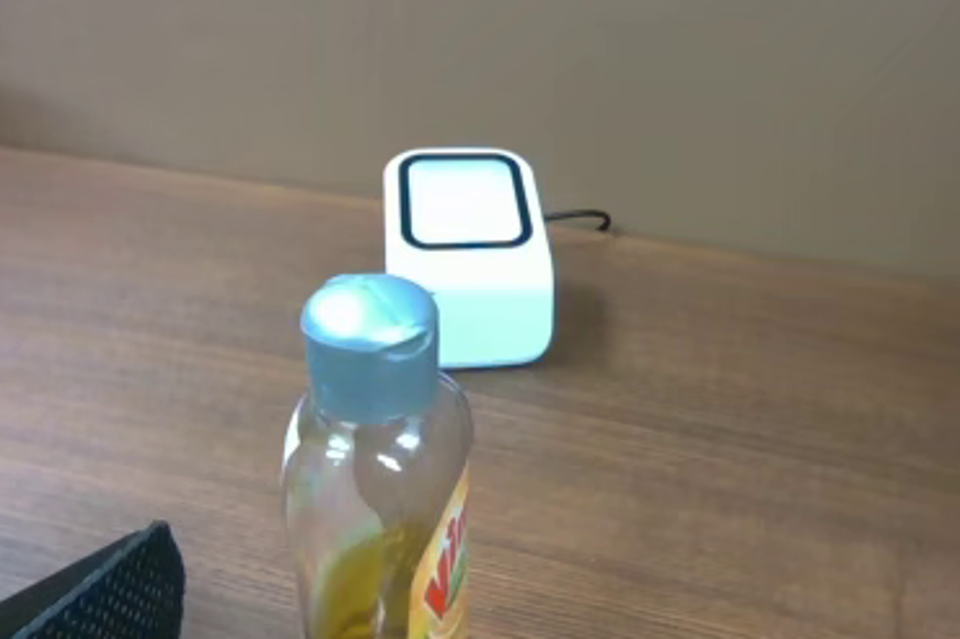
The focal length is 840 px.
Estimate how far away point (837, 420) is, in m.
0.441
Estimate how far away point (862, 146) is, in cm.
58.1
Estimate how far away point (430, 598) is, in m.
0.210
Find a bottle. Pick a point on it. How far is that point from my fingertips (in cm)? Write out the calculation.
Where the fingertips would meet: at (585, 574), depth: about 9.5 cm
Bottle: at (384, 428), depth: about 19.4 cm
Forward = object depth - fingertip depth = 19.4 - 9.5 = 9.9 cm
Right of the fingertips: about -4.7 cm
Down from the fingertips: about 0.3 cm
Straight-line distance = sqrt(forward^2 + right^2 + down^2) = sqrt(9.9^2 + (-4.7)^2 + 0.3^2) = 11.0 cm
